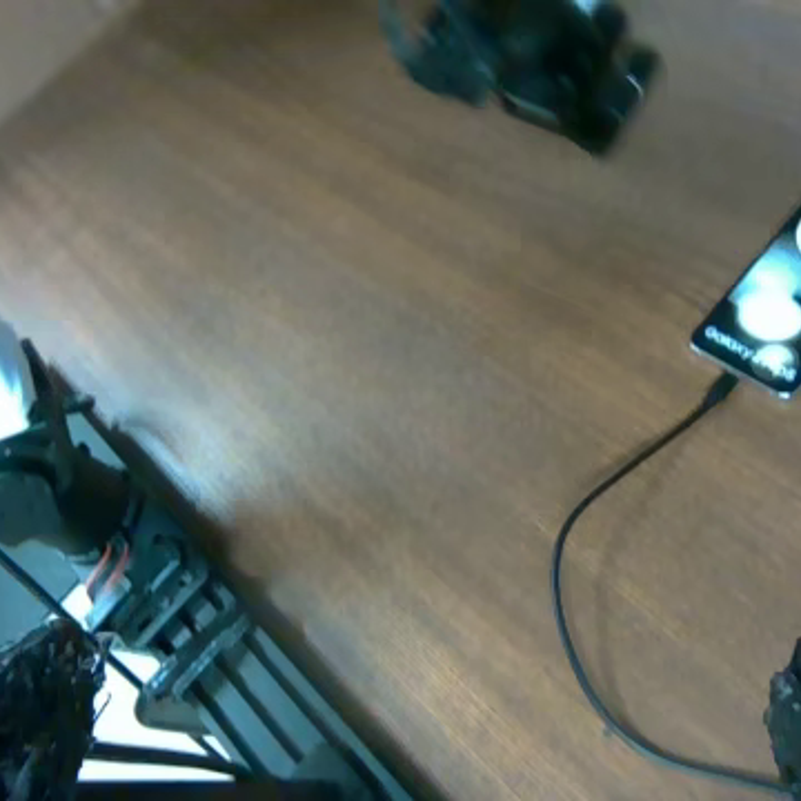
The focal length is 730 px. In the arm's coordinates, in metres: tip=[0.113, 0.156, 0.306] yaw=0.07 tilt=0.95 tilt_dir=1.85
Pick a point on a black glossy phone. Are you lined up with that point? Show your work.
Black glossy phone: at (768, 332)
Going straight down, the gripper lands at: (616, 756)
Gap right in the image ≈ 0.116 m
Gap up in the image ≈ 0.234 m
Image right, in the arm's axes = (cos(yaw), sin(yaw)) = (cos(0.07), sin(0.07)) = (0.998, 0.070)
Image up, in the arm's axes = (-sin(yaw), cos(yaw)) = (-0.070, 0.998)
Move = gap right × image right + gap up × image up = 0.116 × (0.998, 0.070) + 0.234 × (-0.070, 0.998) = (0.099, 0.242) m
Target = tip + move = (0.113, 0.156) + (0.099, 0.242) = (0.212, 0.398) m
Distance to move = √(0.099² + 0.242²) = 0.261 m
Lined up (within 0.02 m)? 0.261 ≥ 0.02, so no
